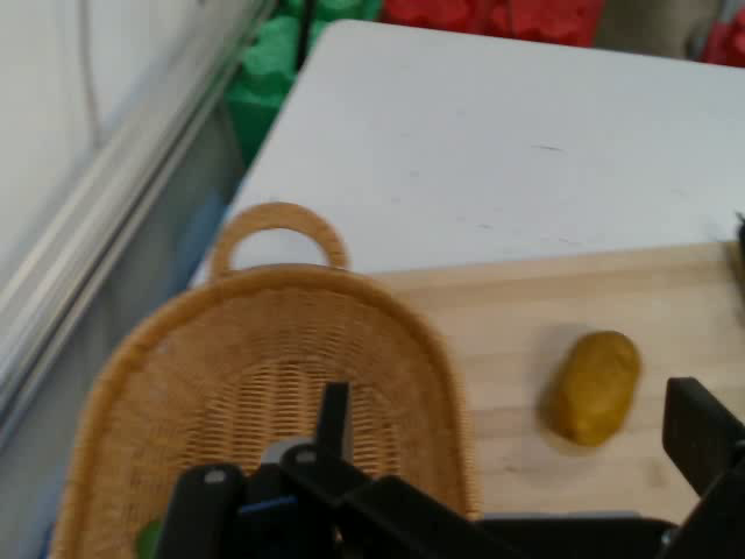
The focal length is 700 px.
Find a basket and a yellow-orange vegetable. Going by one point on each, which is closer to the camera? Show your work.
Basket: pixel (268, 361), depth ≈ 57.1 cm
Yellow-orange vegetable: pixel (597, 388), depth ≈ 49.9 cm
Depths: 49.9 < 57.1
Closer: yellow-orange vegetable
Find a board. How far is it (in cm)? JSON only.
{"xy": [524, 325], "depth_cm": 59.4}
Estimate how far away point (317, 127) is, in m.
0.764
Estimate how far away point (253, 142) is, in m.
1.038
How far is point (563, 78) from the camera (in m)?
0.785
